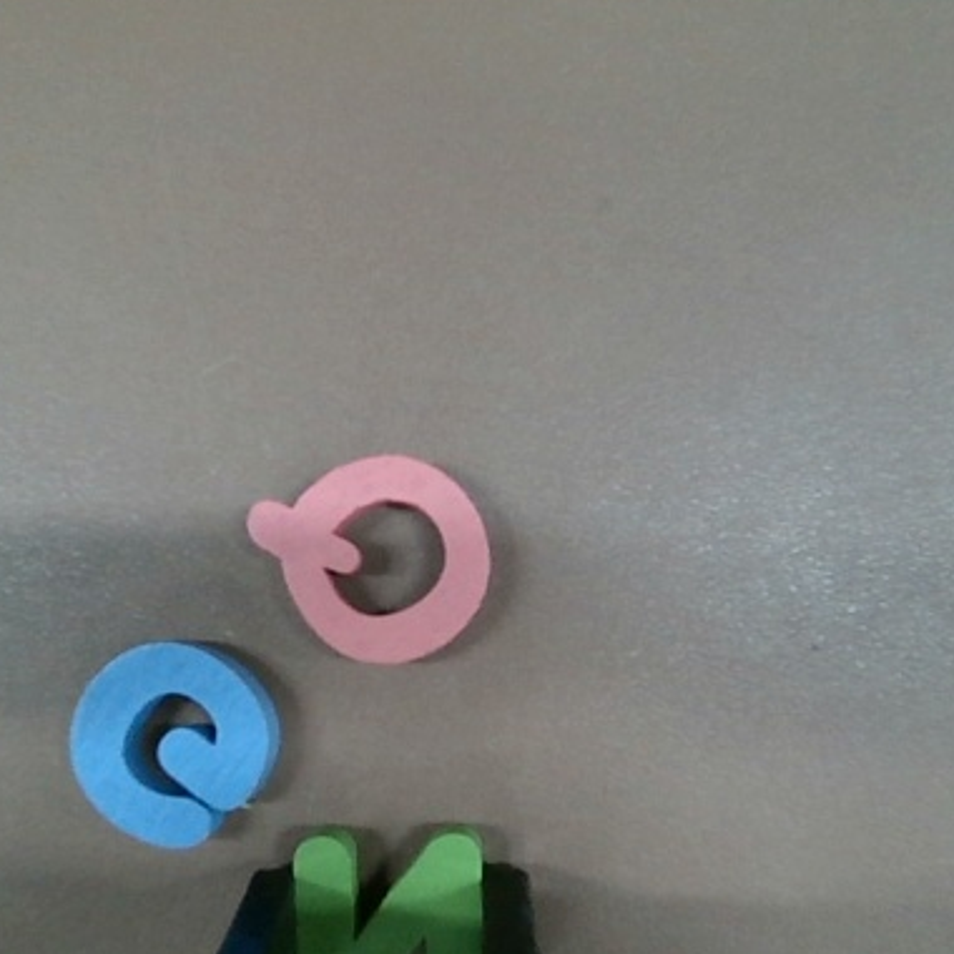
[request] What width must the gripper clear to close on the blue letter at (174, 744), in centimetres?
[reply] 3.3 cm
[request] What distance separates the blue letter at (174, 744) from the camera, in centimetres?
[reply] 15.4 cm
